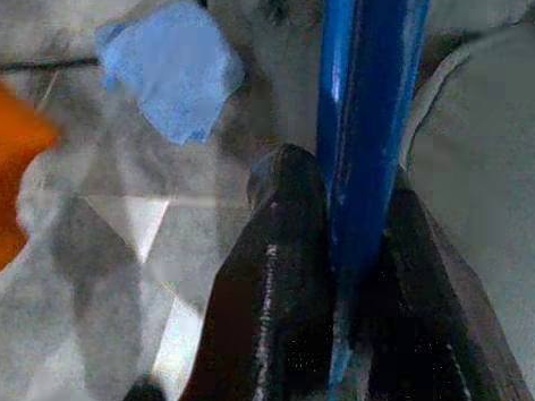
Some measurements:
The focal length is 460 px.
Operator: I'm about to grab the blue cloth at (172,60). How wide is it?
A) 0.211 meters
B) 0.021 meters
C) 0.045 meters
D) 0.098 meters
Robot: A
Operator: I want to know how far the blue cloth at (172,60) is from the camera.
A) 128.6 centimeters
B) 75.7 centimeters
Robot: B
